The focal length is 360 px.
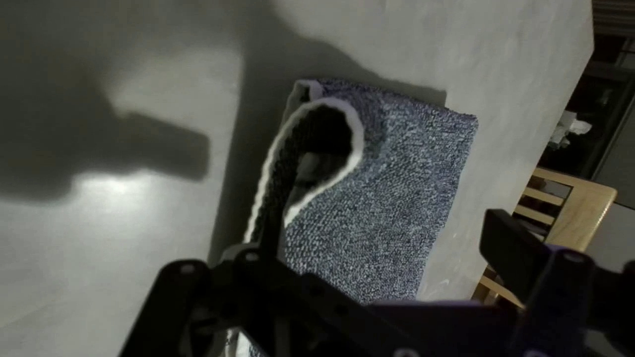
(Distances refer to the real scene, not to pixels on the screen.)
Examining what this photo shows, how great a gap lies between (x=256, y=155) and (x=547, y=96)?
1.935ft

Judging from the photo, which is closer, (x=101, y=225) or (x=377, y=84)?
(x=101, y=225)

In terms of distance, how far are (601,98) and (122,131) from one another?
12.940 ft

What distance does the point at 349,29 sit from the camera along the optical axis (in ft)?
0.655

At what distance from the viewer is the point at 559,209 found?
3.625 feet

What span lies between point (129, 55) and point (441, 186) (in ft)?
0.756

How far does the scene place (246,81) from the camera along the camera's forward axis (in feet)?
0.542

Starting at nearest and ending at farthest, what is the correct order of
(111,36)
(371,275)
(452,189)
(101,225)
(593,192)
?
(111,36)
(101,225)
(371,275)
(452,189)
(593,192)

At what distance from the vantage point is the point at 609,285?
0.112 m

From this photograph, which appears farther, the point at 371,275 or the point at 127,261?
the point at 371,275

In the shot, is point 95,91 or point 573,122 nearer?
point 95,91

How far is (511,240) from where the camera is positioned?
13.7 cm

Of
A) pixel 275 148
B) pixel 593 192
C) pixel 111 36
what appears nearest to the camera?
pixel 111 36

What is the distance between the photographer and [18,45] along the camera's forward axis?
0.346ft

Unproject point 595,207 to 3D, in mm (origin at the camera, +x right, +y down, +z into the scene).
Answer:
(793, 80, 1050)

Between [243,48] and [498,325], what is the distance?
139 millimetres

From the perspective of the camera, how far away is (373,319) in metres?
0.079

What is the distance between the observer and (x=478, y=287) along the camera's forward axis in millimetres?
1237

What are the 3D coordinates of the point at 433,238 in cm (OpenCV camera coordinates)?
(9.9, 5.1, 31.6)

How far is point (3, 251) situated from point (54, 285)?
24mm

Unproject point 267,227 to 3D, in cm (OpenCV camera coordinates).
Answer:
(-2.0, 1.8, 13.6)

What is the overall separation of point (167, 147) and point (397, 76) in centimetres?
16.7

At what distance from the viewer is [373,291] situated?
0.279 m
